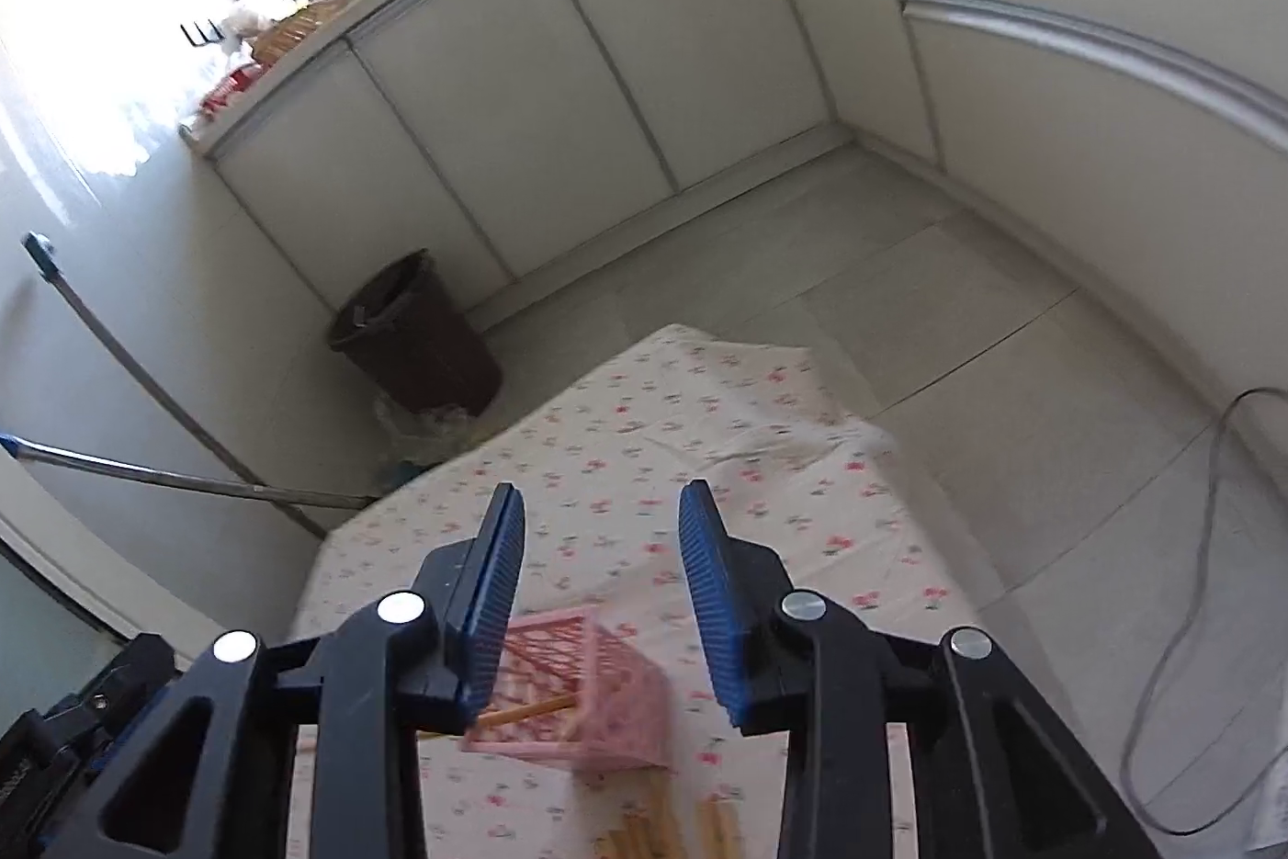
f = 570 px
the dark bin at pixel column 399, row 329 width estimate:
210 millimetres
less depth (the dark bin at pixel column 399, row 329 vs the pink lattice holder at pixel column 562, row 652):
The pink lattice holder
